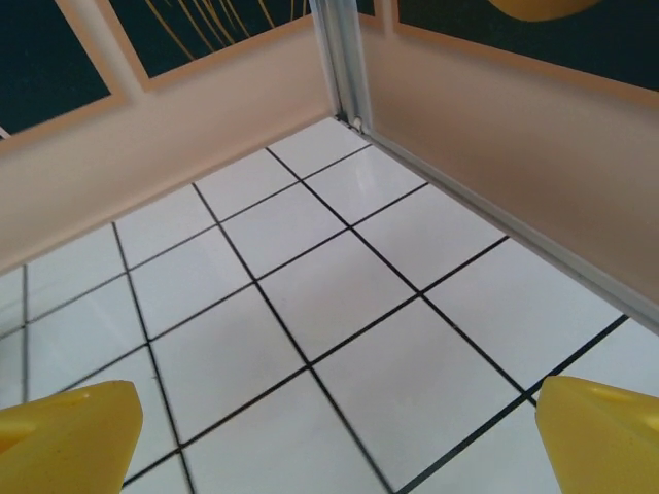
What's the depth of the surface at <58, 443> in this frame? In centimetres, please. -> 6.8cm
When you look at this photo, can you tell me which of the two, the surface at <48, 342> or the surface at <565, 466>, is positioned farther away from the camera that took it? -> the surface at <48, 342>
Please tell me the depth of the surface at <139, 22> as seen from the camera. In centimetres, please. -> 40.8cm
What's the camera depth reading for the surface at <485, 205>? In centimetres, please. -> 40.2cm
